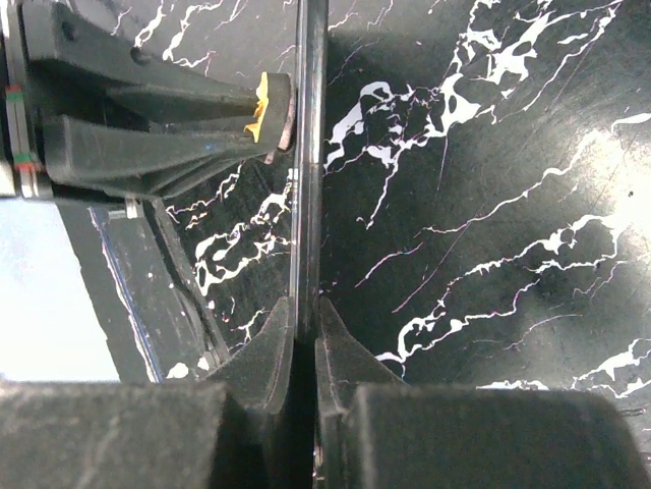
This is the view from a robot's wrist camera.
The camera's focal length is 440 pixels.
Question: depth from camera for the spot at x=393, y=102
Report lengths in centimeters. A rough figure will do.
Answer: 27 centimeters

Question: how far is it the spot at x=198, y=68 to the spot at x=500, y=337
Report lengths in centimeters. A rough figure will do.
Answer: 30 centimeters

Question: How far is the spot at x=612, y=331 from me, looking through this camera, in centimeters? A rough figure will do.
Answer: 22 centimeters

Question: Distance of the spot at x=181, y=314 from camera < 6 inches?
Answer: no

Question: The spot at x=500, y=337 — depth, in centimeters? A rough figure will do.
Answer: 25 centimeters

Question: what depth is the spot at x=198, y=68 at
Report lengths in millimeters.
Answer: 354 millimeters

